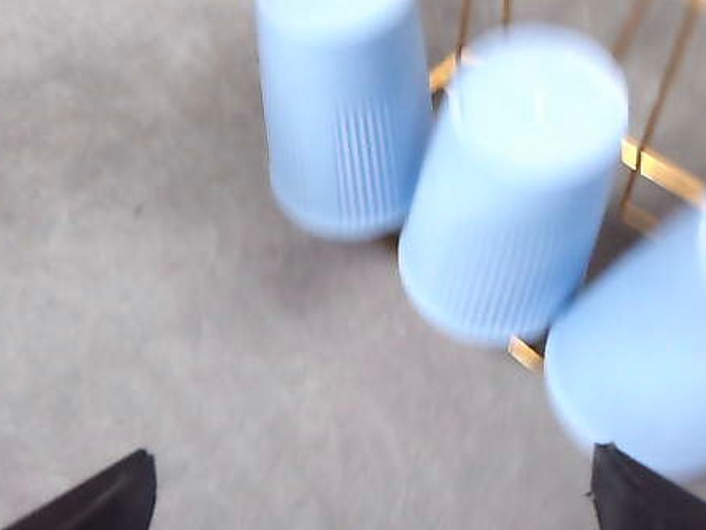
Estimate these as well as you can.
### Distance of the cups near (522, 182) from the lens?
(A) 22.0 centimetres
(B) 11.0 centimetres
A

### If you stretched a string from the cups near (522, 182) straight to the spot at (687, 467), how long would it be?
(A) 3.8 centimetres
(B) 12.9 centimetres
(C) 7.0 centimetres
B

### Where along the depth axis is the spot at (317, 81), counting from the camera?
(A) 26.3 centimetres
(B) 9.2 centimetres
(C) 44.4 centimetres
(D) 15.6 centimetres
A

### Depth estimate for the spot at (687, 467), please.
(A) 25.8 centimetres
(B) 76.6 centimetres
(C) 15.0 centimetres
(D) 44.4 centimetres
A

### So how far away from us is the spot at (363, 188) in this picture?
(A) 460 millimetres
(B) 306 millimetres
B

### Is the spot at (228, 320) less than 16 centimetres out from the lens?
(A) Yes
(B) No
B

